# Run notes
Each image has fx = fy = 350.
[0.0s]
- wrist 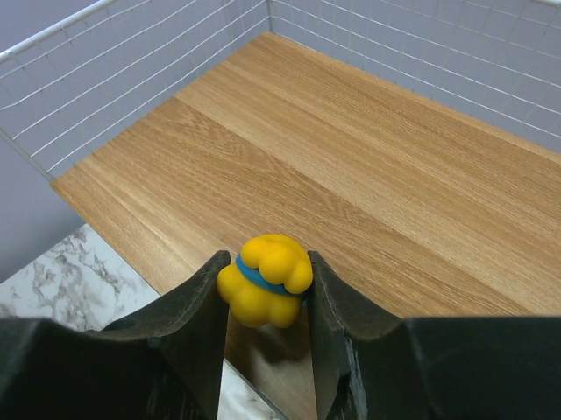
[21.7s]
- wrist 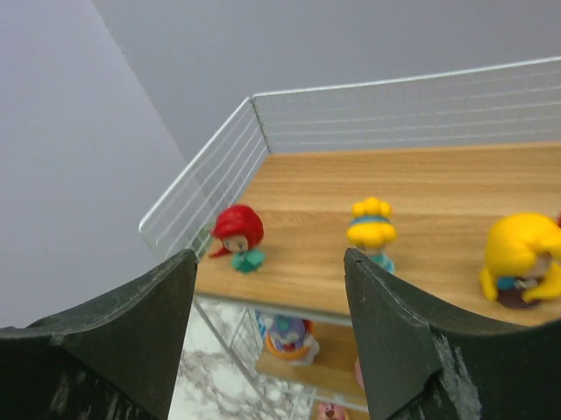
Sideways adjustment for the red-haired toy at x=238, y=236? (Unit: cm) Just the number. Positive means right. -2.4
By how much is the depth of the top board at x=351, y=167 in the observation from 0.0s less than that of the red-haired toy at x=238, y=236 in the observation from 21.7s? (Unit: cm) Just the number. 5.3
